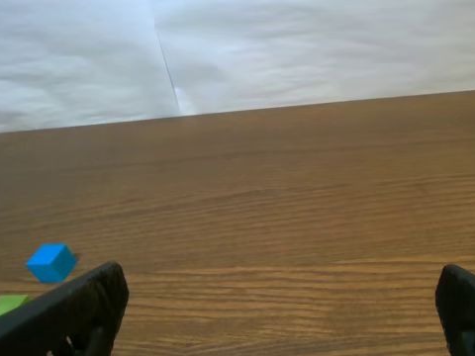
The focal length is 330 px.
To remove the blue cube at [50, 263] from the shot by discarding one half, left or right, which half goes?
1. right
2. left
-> 2. left
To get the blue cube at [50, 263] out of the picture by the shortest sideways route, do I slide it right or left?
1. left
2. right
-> 1. left
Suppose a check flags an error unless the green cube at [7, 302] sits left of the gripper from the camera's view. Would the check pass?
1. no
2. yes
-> 2. yes
